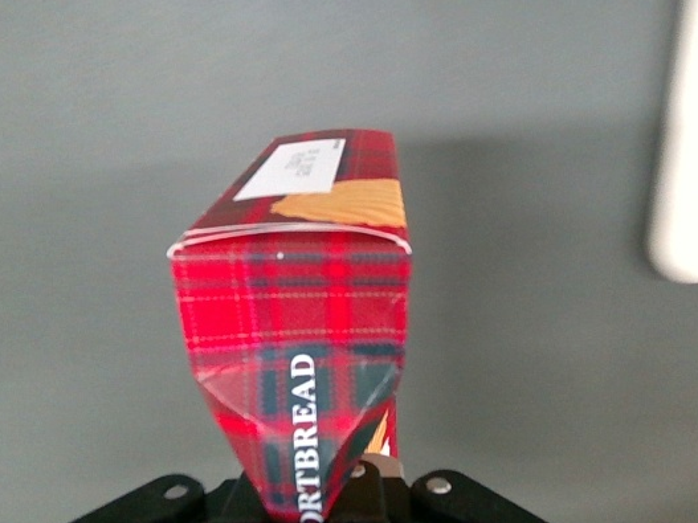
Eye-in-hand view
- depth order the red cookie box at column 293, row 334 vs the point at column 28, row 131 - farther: point at column 28, row 131
